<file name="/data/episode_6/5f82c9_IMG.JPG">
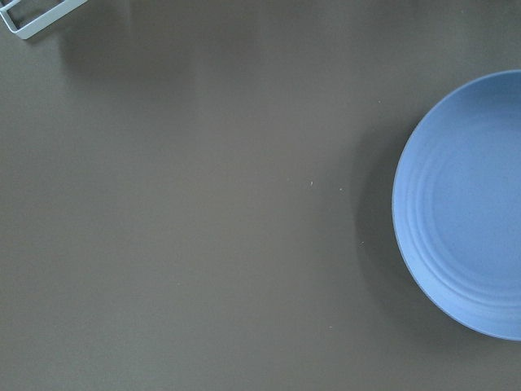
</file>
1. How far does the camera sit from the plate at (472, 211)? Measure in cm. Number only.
34.0
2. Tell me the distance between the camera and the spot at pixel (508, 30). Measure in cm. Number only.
34.4
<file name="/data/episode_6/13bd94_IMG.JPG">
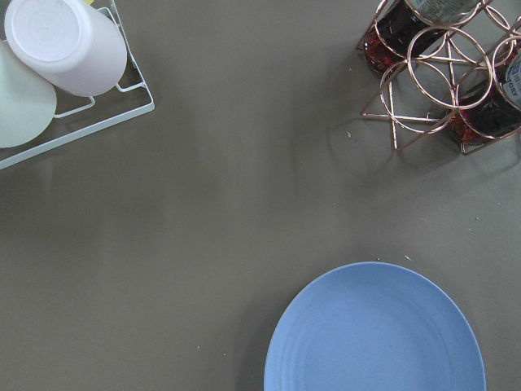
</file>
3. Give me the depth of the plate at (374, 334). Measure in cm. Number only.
39.9
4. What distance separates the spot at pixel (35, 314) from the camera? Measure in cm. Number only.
36.1
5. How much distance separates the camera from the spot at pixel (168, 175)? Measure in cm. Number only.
41.0
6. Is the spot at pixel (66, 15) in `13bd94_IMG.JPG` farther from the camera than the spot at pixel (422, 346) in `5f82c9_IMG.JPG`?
no
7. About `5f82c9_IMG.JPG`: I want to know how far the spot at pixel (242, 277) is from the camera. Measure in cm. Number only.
34.3
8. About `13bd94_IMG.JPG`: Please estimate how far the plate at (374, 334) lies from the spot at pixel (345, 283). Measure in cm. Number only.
6.3
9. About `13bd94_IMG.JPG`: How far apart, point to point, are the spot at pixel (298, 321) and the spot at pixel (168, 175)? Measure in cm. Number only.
20.5
